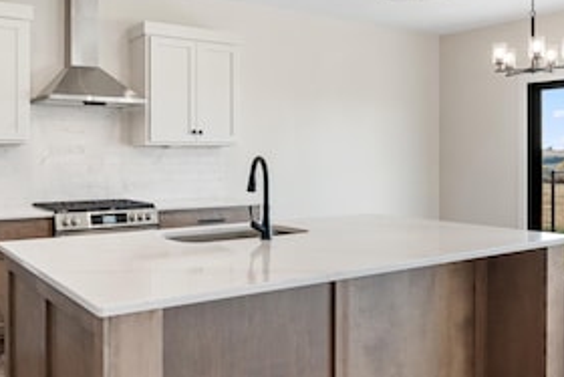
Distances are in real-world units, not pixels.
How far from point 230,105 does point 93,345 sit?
12.1ft

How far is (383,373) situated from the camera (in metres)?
2.70

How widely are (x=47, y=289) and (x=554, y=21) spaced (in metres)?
5.77

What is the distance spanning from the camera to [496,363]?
3.15 meters

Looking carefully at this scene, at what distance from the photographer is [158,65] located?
4.70m

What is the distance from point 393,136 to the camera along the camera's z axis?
23.0ft

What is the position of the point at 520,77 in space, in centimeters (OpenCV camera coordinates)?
(236, -112, 657)

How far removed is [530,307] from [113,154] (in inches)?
125

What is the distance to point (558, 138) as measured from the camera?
6.47 meters

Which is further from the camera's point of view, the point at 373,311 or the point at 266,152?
the point at 266,152

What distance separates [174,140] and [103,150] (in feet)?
1.85

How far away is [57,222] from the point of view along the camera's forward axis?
387cm

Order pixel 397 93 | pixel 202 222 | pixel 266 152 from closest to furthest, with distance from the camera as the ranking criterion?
pixel 202 222 < pixel 266 152 < pixel 397 93

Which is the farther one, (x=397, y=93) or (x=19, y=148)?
(x=397, y=93)

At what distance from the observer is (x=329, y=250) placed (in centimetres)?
238

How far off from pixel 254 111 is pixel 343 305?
3.55m

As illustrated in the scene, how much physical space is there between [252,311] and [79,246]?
2.35ft

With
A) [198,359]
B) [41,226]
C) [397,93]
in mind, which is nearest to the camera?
[198,359]

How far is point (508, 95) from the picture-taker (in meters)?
6.69

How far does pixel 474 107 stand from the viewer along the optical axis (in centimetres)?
702

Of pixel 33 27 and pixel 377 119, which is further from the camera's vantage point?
pixel 377 119

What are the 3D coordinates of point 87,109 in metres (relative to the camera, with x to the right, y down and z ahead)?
(-1.52, -0.61, 4.69)

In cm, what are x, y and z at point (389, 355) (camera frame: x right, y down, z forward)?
(44, 70, 271)
